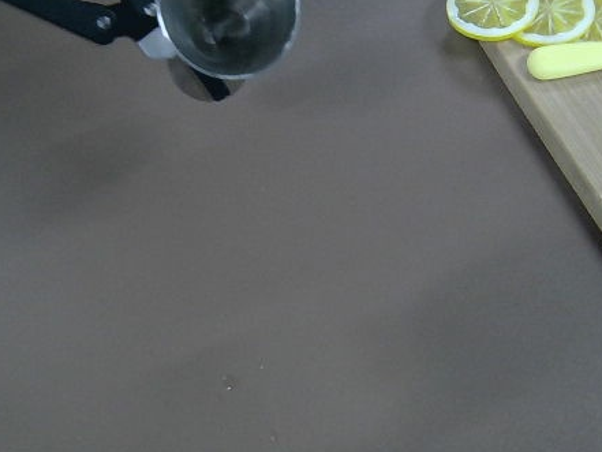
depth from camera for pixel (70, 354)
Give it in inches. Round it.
Approx. 15 in.
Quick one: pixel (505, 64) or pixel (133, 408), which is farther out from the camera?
Pixel (505, 64).
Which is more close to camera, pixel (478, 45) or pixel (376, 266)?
Pixel (376, 266).
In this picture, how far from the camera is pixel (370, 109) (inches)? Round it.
Approx. 17 in.
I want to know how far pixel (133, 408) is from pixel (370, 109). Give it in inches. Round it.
Approx. 10 in.
